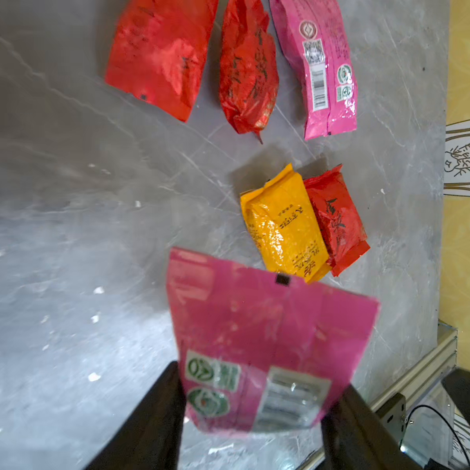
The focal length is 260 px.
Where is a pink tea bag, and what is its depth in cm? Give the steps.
Pixel: (268, 338)
Opposite edges: (174, 335), (351, 378)
Apparent size = √((351 - 174)² + (378 - 335)²) = 182 px
Real size ≈ 4.8 cm
Depth = focal length · real size / apparent size = 260 · 4.8 / 182 = 6.9 cm
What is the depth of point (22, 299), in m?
0.155
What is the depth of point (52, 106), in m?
0.155
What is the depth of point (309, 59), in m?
0.214
